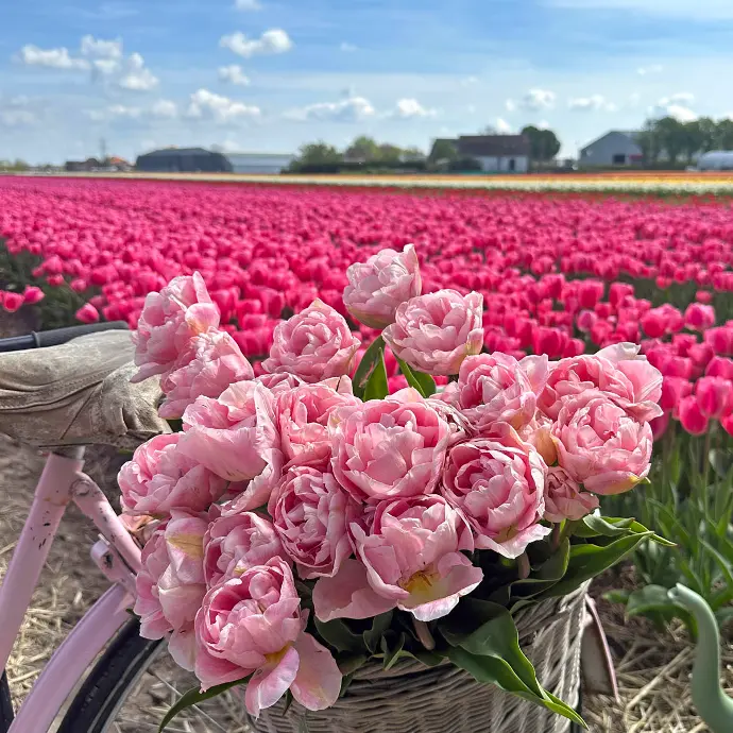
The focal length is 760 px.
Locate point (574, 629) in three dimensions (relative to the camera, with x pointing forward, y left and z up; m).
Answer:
(0.98, -0.27, -0.34)

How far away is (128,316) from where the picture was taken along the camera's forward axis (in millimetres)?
3793

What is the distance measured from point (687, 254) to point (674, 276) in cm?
37

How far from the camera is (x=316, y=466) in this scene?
748mm

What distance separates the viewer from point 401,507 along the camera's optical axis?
675 millimetres

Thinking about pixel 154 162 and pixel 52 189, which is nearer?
pixel 52 189

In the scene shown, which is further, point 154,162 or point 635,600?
point 154,162

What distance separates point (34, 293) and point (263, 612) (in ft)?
16.4

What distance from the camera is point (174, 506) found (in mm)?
747

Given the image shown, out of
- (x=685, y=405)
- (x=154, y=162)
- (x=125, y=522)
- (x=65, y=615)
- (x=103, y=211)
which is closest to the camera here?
(x=125, y=522)

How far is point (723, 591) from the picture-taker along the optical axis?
217cm

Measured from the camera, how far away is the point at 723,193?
1866cm

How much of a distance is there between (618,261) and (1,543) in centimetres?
409

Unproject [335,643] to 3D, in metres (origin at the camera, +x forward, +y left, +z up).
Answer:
(0.74, 0.03, -0.27)

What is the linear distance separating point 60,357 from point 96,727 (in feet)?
2.43

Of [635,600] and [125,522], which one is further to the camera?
[635,600]

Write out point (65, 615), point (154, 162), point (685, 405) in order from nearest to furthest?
point (685, 405), point (65, 615), point (154, 162)

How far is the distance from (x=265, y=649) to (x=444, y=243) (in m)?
6.62

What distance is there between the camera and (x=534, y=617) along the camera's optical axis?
2.69 ft

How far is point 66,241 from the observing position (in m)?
6.12

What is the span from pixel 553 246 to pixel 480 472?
578cm

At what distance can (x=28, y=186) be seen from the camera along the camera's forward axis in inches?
969

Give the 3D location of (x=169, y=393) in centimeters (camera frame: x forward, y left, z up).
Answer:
(91, 24, -3)
